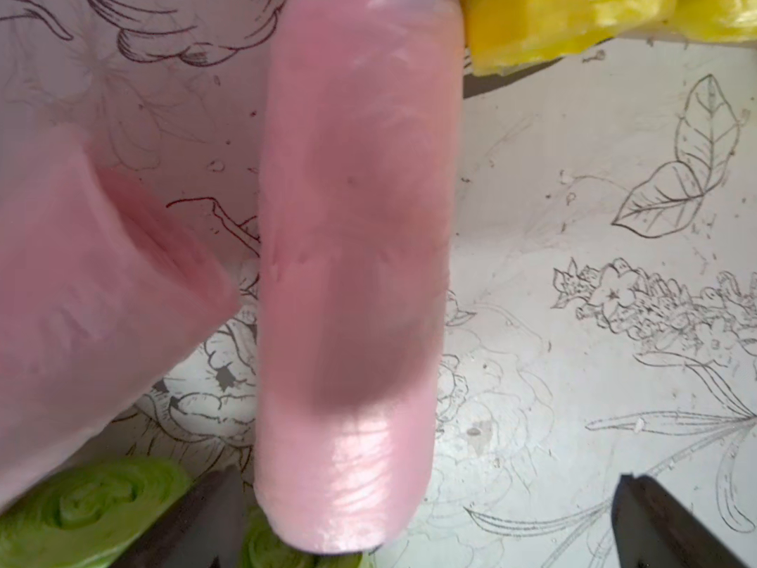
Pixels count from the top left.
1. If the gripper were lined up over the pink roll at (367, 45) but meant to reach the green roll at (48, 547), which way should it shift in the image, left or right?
Left
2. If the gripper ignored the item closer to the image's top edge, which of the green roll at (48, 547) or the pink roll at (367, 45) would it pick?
The green roll
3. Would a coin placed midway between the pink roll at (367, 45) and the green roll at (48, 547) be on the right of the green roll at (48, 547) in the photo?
Yes
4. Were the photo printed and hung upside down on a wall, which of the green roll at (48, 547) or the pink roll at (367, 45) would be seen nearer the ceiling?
The green roll
